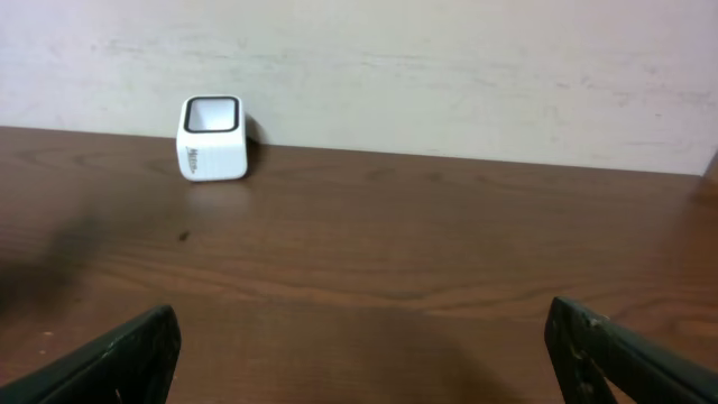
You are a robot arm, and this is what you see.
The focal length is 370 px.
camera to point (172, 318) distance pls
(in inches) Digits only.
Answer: 3.7
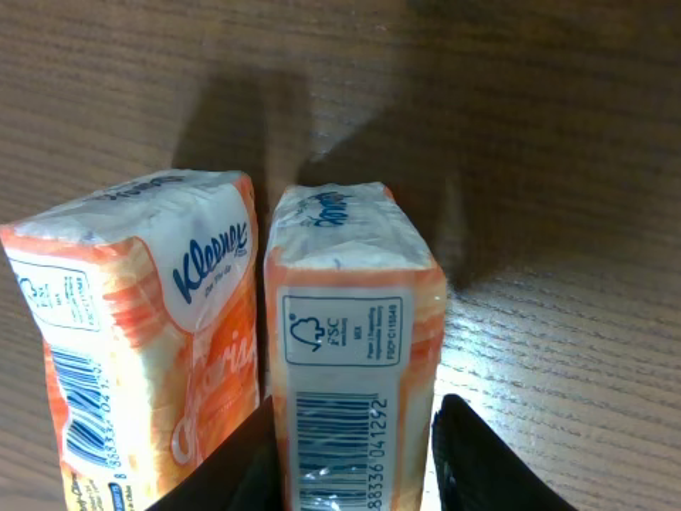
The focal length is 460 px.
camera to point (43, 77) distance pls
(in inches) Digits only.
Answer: 4.7
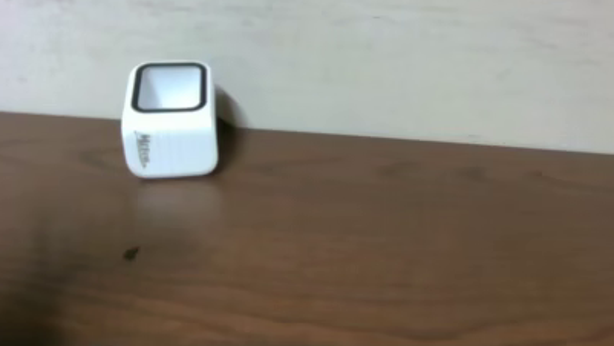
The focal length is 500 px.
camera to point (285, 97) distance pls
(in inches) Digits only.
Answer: 24.1
